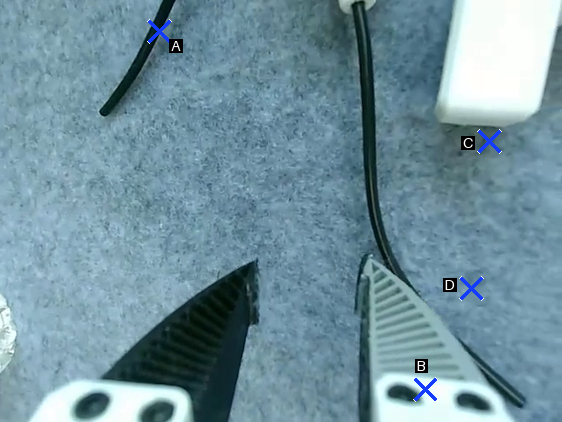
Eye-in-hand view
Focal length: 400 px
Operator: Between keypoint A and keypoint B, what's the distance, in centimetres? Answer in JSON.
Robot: {"answer_cm": 16.4}
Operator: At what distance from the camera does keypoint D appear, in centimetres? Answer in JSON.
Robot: {"answer_cm": 12.7}
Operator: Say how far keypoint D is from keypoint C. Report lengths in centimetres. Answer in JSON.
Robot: {"answer_cm": 4.6}
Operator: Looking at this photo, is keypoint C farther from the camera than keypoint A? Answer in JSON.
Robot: {"answer": false}
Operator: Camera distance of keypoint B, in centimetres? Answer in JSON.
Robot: {"answer_cm": 7.4}
